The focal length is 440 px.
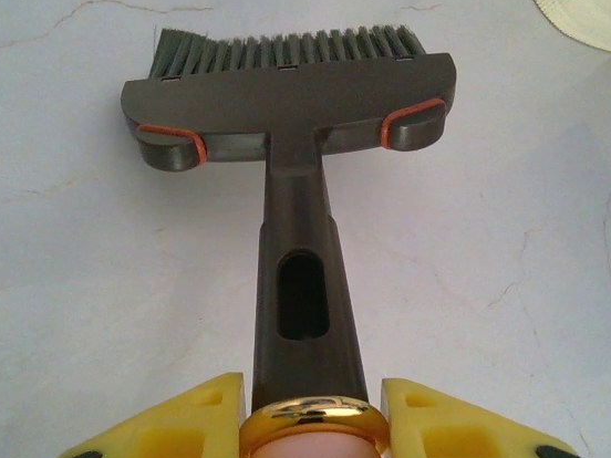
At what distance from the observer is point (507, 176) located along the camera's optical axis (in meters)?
0.342

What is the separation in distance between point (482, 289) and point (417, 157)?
9.8cm

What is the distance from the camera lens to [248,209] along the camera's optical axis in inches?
8.77

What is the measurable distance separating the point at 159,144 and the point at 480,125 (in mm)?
275

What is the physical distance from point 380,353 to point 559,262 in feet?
0.639

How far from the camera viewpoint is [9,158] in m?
0.180

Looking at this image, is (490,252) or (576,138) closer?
(490,252)

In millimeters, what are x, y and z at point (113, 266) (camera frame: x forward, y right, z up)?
(183, -81, -16)

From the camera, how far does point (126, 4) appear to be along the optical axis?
235mm

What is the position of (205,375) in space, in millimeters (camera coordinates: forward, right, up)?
(183, -42, -62)

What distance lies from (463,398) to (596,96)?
413 mm

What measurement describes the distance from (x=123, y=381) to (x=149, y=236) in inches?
2.44

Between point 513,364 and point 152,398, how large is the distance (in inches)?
8.53

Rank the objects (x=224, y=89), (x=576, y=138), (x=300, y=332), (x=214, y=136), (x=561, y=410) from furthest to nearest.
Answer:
1. (x=576, y=138)
2. (x=561, y=410)
3. (x=224, y=89)
4. (x=214, y=136)
5. (x=300, y=332)

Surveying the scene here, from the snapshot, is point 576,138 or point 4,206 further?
point 576,138

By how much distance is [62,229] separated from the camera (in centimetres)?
17.9

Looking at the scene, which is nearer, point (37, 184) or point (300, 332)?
point (300, 332)

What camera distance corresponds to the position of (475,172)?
0.324 meters

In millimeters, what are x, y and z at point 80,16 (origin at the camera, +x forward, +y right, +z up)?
(220, -112, 106)

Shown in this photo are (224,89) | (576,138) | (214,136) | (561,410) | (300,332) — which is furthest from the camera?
(576,138)

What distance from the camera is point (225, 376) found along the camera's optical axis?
3.52 inches

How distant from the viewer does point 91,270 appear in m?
0.178

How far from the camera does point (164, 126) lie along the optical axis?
17.1cm
